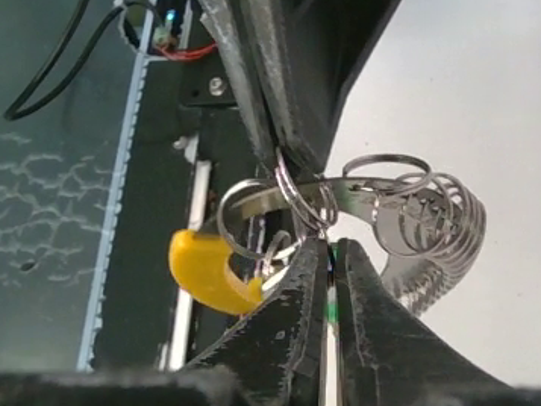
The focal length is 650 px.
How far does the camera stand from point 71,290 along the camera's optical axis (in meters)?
0.500

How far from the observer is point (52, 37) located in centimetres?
59.9

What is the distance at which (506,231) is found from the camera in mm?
420

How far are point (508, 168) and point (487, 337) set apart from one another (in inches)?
4.57

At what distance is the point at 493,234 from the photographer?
16.63 inches

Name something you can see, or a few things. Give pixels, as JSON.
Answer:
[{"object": "keyring", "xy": [428, 223]}]

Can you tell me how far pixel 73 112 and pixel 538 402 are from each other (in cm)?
56.4

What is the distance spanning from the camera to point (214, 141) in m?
0.509

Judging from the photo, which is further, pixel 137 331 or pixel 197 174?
pixel 197 174

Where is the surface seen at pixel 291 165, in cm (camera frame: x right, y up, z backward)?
(0.5, 0.8, -14.8)

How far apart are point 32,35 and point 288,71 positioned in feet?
1.724

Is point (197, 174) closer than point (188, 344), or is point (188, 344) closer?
point (188, 344)

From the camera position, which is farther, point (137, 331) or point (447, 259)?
point (137, 331)

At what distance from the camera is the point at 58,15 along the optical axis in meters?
0.606

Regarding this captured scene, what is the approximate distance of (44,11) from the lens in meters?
0.613

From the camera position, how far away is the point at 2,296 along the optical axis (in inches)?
20.37

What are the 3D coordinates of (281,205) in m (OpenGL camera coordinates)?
(0.003, 0.000, -0.156)

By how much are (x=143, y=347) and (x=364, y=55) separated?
34.2 centimetres
